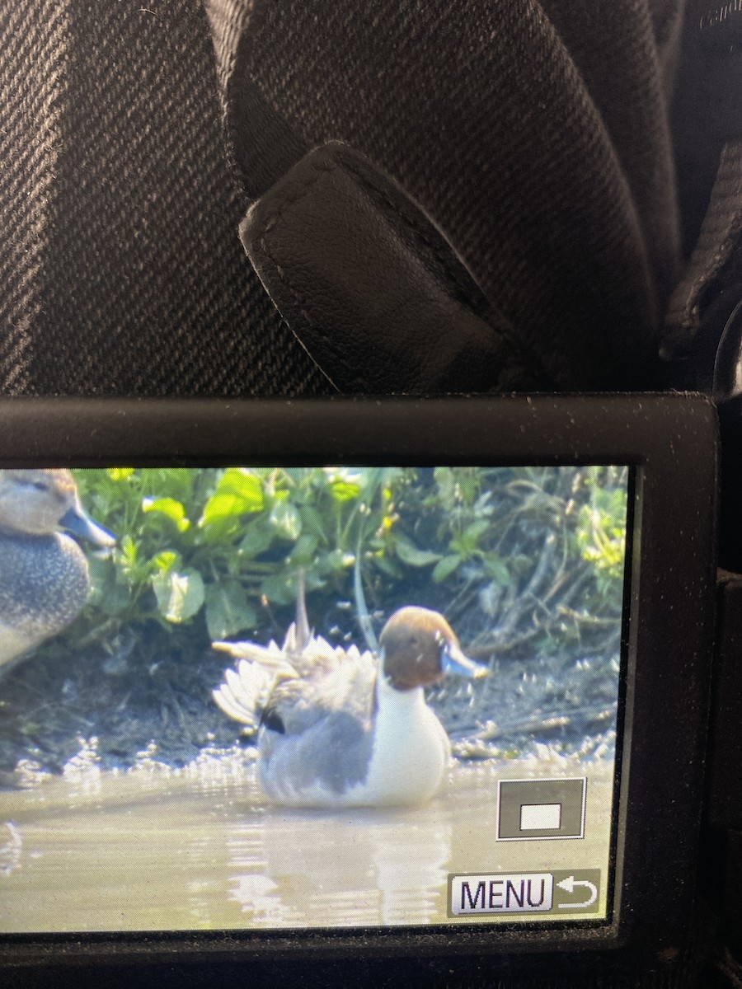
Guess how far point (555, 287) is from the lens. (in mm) 136 mm or so.
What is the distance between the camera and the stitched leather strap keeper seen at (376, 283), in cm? The depth is 12.7 cm.
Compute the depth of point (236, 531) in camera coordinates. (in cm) 12.6 cm.
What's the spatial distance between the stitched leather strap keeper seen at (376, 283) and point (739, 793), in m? It comes to 0.065 m.
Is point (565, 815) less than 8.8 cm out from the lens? nope
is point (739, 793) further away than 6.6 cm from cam yep
